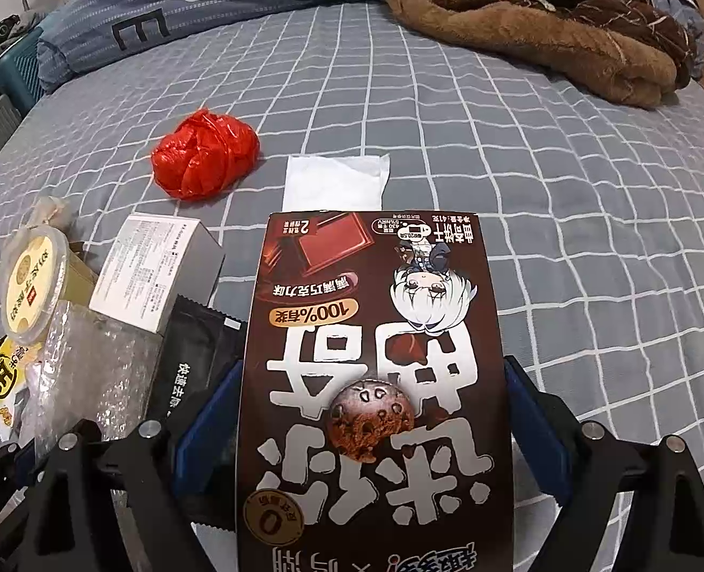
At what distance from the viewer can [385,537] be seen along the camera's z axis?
0.08 metres

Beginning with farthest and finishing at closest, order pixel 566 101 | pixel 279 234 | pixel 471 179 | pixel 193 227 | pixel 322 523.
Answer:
1. pixel 566 101
2. pixel 471 179
3. pixel 193 227
4. pixel 279 234
5. pixel 322 523

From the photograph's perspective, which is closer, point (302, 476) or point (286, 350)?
point (302, 476)

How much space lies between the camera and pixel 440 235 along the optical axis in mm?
126

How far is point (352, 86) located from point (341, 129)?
8.9cm

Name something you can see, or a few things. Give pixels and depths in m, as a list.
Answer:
- brown box (375, 386): 0.101 m
- black pouch (196, 353): 0.161 m

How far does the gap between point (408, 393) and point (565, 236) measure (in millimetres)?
189

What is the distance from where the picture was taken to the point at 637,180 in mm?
223

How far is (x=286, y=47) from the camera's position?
0.40 m

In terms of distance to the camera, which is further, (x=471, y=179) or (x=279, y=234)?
(x=471, y=179)

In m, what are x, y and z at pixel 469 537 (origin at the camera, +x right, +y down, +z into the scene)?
(0.034, 0.077, 0.074)

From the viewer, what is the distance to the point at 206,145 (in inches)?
8.29

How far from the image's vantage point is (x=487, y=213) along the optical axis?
0.717 feet

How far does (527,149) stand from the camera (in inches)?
9.79

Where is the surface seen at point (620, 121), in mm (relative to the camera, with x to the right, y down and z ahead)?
(331, -204, 271)

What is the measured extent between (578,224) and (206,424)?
265 mm

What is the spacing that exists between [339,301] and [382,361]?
2.6 cm

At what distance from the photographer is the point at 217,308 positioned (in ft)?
0.65
